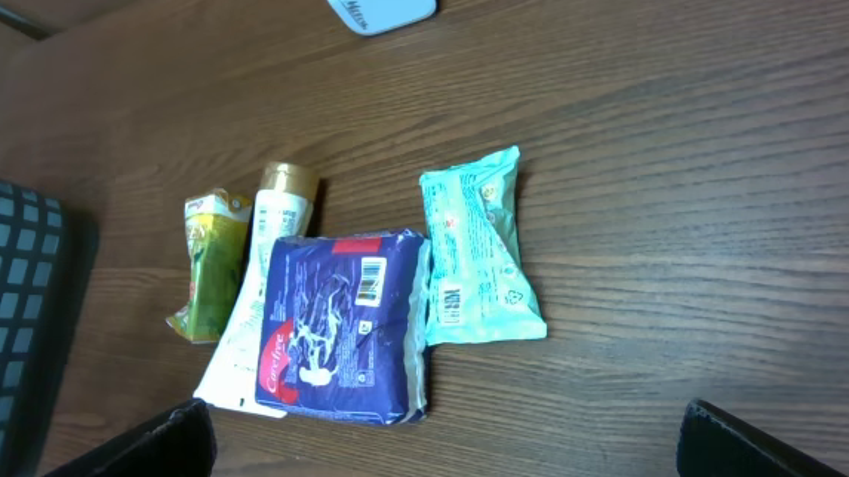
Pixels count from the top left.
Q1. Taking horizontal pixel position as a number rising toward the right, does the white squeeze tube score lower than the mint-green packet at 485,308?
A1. yes

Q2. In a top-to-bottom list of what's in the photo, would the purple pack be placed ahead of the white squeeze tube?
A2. no

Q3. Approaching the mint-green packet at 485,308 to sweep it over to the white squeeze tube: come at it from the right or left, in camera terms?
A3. right

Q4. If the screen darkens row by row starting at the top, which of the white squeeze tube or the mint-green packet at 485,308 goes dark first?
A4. the white squeeze tube

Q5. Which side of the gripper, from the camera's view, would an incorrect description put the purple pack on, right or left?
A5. right

